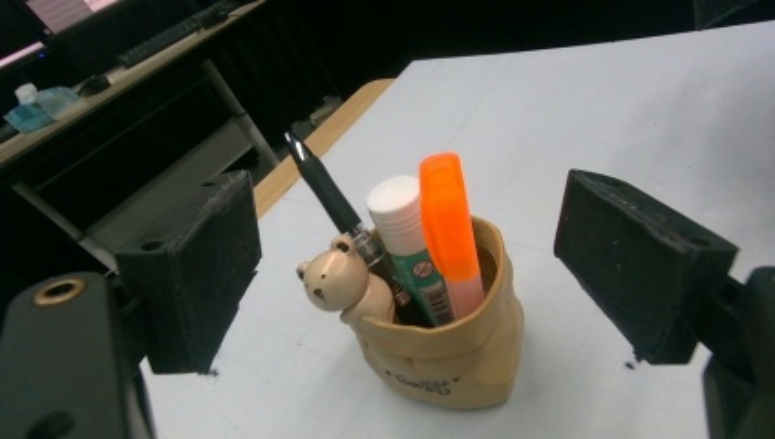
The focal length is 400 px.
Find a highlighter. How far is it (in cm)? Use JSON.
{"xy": [448, 229], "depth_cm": 12.6}
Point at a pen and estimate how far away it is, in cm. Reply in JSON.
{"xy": [340, 211], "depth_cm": 18.0}
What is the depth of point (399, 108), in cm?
46.8
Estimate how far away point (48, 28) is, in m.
1.208
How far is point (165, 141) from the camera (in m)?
1.522
